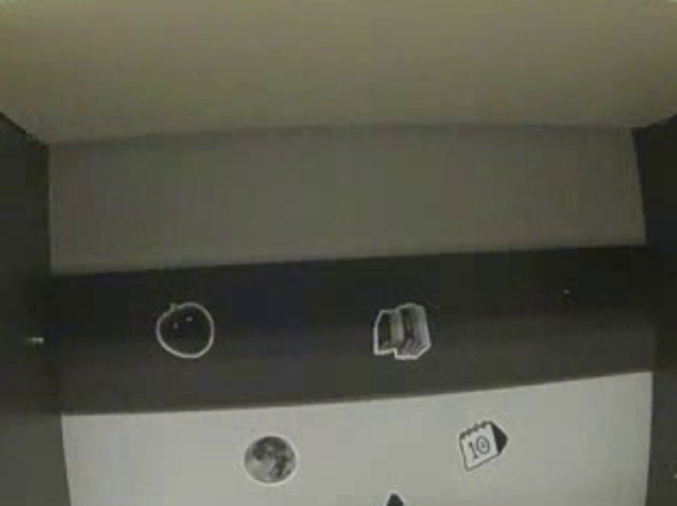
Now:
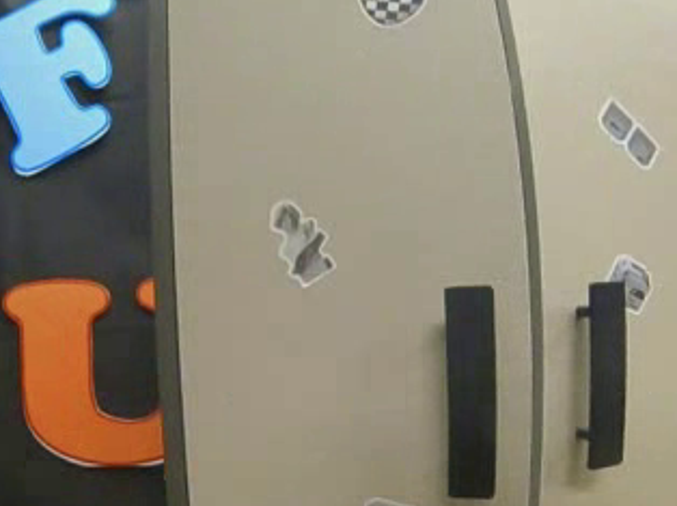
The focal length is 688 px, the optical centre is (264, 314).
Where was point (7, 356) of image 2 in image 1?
out of view
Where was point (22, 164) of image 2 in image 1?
out of view
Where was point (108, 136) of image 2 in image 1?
out of view
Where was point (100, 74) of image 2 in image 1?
out of view
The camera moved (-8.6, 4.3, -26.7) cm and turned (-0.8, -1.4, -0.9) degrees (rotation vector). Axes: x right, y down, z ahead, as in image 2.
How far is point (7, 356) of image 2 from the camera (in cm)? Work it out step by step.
Match in image 1: out of view, so can't triangulate
Depth ≈ 96.8 cm
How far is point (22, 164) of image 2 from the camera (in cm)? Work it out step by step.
Match in image 1: out of view, so can't triangulate
Depth ≈ 98.2 cm
